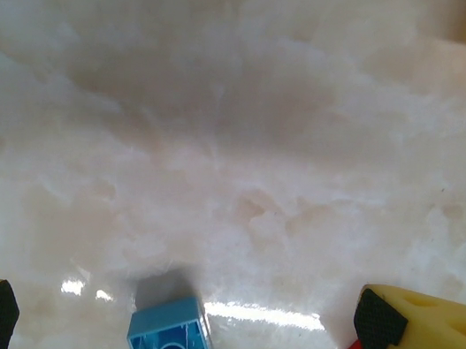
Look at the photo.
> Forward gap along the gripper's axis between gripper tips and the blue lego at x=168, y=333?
Approximately 0.037 metres.
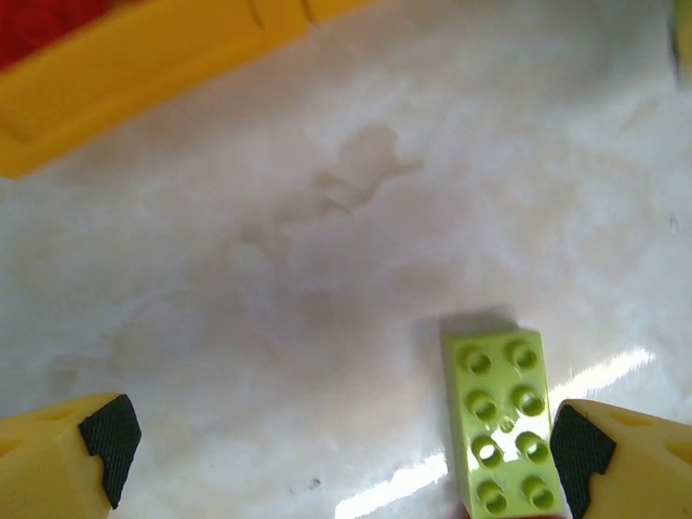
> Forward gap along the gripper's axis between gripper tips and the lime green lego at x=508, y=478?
Approximately 0.032 metres.
